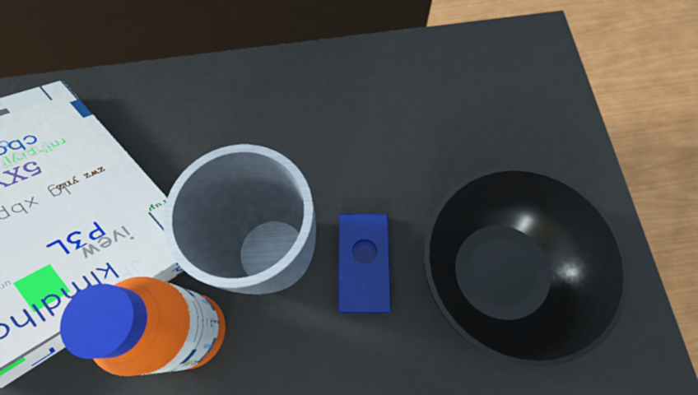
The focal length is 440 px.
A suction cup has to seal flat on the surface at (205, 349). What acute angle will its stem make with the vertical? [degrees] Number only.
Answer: 90
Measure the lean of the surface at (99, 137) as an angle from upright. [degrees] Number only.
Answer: 65
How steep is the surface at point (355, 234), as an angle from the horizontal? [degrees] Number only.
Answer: 0
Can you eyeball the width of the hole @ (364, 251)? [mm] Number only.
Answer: 16
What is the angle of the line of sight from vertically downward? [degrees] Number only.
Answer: 19
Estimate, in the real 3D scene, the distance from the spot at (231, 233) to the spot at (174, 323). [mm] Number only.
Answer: 82
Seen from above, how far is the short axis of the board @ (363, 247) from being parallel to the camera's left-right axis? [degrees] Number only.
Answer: 2
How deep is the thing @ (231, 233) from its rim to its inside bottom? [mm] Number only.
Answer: 91
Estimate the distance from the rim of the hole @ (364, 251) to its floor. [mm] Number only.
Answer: 6
